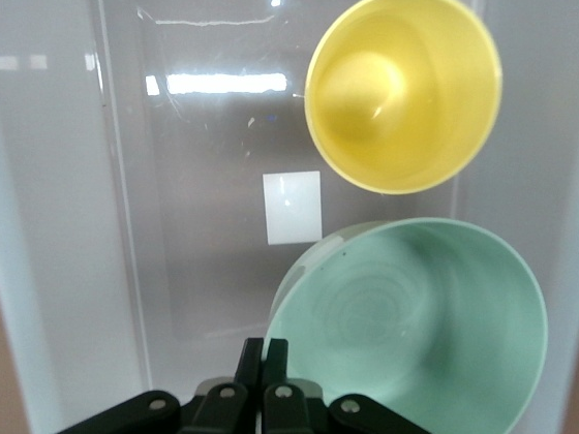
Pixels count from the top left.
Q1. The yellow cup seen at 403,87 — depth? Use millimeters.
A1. 233 mm

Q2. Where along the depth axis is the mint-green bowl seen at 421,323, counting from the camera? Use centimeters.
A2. 20.1 cm

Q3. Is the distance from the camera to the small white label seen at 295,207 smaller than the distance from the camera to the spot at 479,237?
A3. no

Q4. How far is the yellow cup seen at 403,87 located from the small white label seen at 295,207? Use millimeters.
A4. 96 mm

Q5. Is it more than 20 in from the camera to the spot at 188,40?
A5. no

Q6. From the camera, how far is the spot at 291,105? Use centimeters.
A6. 23.9 cm

